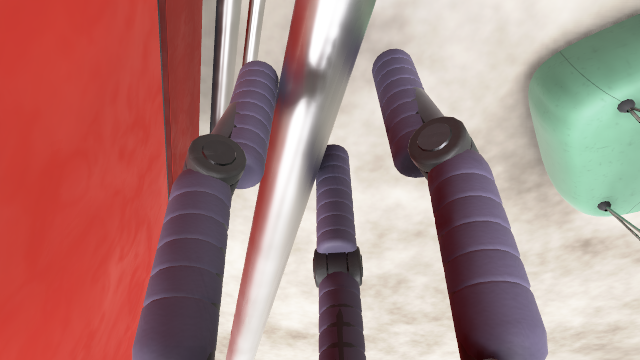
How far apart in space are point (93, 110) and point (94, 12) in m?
0.044

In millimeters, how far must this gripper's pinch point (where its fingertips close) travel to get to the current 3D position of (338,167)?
21

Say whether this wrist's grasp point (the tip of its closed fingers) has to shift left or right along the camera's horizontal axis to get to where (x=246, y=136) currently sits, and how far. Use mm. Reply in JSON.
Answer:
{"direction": "left", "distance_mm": 22}

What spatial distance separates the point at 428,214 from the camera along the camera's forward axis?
122.9 cm

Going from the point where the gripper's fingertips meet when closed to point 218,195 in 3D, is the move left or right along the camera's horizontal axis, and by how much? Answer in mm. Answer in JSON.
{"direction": "left", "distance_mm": 26}

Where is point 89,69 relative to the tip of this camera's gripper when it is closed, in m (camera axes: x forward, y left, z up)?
(0.033, 0.105, 0.029)

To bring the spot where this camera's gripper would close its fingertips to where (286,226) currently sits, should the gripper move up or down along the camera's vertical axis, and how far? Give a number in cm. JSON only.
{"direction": "down", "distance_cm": 4.0}

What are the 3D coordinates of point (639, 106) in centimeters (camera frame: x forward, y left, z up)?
(69.6, -60.9, 14.0)

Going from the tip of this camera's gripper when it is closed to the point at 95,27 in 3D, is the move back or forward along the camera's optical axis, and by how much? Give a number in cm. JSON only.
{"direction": "forward", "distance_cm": 3.1}

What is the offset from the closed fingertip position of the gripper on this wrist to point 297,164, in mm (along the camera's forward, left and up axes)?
(2, 11, -14)

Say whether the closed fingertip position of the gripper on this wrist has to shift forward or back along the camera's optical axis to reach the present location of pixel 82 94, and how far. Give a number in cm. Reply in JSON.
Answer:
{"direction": "forward", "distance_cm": 3.2}

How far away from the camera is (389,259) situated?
4.655ft

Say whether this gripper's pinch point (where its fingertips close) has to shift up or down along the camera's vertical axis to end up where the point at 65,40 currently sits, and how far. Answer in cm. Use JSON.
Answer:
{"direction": "up", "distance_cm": 3.4}

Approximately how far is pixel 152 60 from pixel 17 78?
0.388 feet

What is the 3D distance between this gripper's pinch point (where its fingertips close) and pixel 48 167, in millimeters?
116

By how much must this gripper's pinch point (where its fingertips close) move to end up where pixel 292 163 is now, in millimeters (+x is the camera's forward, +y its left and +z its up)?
(2, 13, -14)

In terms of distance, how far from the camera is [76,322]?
0.204 m

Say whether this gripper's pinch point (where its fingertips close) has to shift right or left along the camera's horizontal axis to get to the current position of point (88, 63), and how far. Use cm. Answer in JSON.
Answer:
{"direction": "left", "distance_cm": 10.5}

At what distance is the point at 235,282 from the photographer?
159.4 centimetres

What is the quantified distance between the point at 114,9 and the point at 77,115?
0.178 feet
